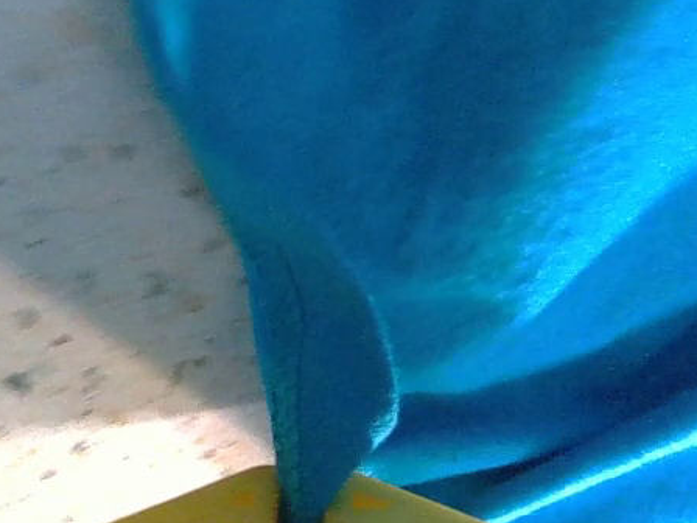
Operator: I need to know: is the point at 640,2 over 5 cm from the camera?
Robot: Yes
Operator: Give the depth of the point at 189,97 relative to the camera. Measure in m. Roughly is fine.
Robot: It's 0.08 m away.
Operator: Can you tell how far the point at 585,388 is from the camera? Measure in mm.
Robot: Estimated at 119 mm.
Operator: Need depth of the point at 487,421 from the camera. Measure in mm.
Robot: Maybe 114 mm.
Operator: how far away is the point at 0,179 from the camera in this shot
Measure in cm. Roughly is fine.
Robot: Looks like 8 cm.
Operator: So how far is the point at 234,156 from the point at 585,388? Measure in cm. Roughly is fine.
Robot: Best guess: 8 cm.
